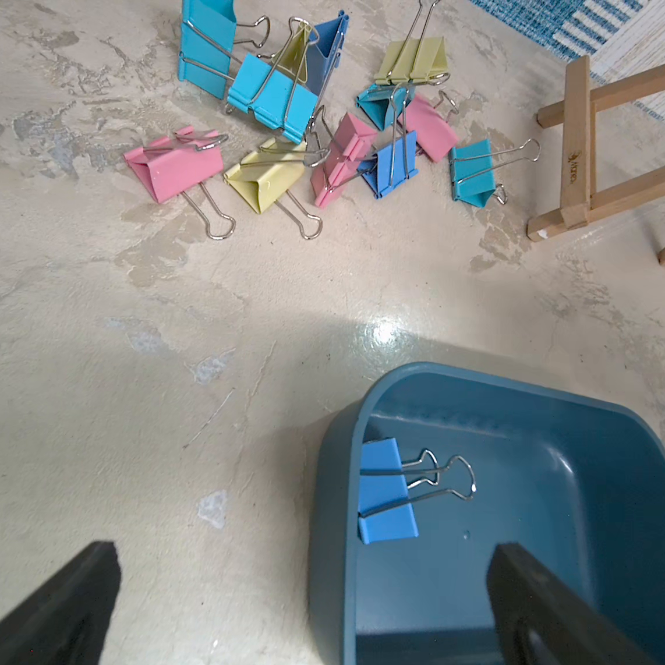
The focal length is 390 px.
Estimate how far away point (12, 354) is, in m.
0.186
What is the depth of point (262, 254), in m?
0.253
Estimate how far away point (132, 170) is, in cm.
23.3
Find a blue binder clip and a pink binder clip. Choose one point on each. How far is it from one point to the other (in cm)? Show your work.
Blue binder clip: at (472, 158), depth: about 34.3 cm
Pink binder clip: at (421, 120), depth: about 32.5 cm
Gap in the image plane: about 5.4 cm
Depth gap = 34.3 - 32.5 = 1.8 cm
Straight-line distance = sqrt(gap in the image plane^2 + depth gap^2) = sqrt(5.4^2 + 1.8^2) = 5.7 cm
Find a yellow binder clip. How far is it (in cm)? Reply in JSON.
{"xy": [414, 62], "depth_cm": 31.2}
